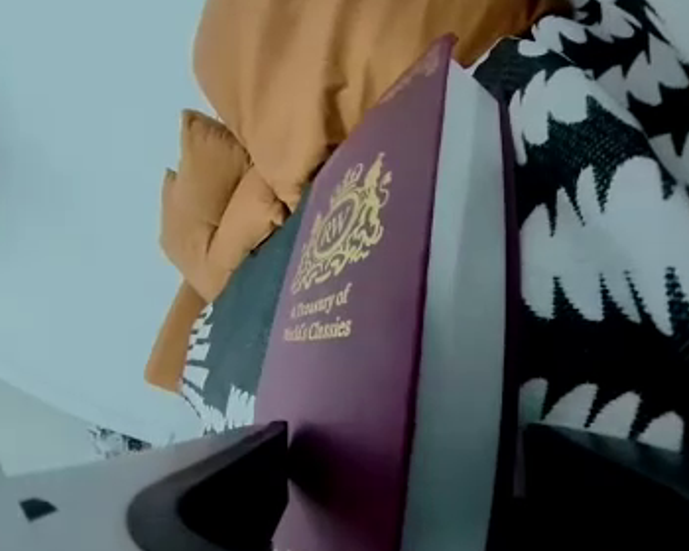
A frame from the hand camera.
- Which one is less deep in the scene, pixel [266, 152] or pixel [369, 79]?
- pixel [369, 79]
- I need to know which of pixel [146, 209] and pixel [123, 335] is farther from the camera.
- pixel [123, 335]
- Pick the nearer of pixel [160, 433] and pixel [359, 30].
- pixel [359, 30]
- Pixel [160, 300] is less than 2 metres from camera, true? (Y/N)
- Y
